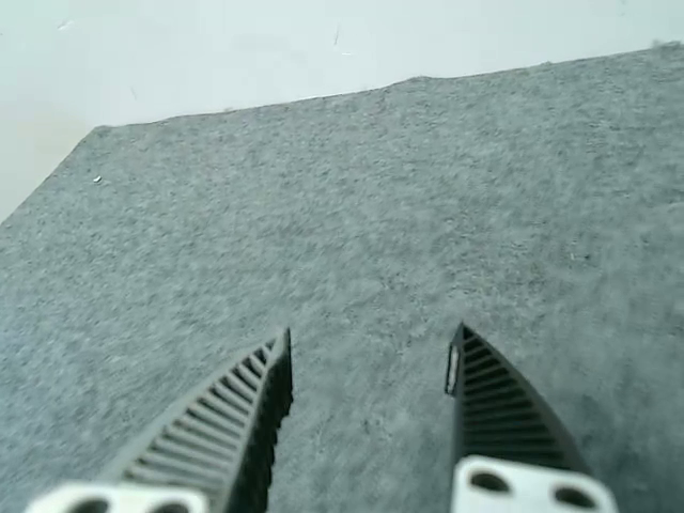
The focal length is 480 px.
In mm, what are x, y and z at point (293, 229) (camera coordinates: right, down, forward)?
(-32, -20, 332)

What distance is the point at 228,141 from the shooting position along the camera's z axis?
1.465 feet

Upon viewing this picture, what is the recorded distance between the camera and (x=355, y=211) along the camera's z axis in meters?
0.328

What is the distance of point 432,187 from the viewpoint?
325 millimetres

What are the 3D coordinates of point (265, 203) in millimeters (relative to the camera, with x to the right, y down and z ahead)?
(-56, -41, 362)

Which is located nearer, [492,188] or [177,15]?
[492,188]

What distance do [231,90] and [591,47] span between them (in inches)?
12.58

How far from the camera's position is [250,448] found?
0.281 feet

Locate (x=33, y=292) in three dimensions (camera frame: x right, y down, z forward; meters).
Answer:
(-0.228, 0.025, 0.360)

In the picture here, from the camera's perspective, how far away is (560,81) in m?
0.375

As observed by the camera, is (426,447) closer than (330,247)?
Yes

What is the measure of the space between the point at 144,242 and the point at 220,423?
1.019 feet

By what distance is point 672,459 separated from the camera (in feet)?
0.585

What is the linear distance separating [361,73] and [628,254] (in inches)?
11.12

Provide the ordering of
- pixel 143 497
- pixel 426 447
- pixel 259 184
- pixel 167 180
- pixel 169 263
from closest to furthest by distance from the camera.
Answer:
pixel 143 497 → pixel 426 447 → pixel 169 263 → pixel 259 184 → pixel 167 180

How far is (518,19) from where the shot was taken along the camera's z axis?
38.1cm

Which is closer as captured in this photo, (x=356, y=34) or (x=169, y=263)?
(x=169, y=263)

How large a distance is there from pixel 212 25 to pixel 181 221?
18.8cm

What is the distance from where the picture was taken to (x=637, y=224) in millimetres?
259

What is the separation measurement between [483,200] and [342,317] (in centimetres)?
11.9

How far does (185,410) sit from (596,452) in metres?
0.166

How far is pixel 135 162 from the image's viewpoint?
1.522 feet

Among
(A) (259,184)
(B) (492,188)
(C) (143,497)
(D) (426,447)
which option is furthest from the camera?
(A) (259,184)
